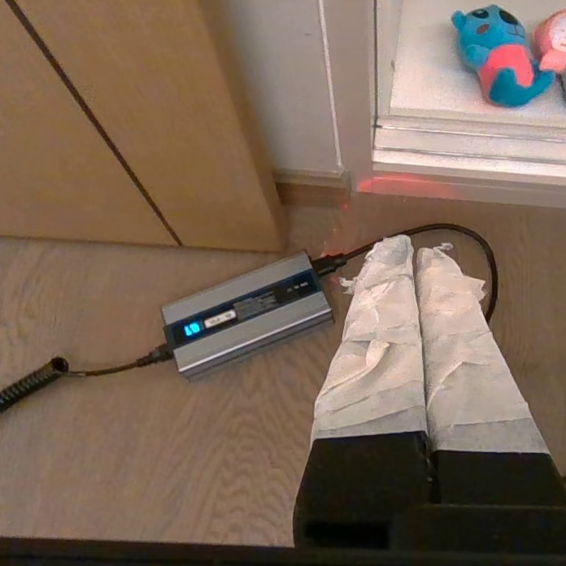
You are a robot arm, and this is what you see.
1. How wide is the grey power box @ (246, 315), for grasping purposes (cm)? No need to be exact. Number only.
11
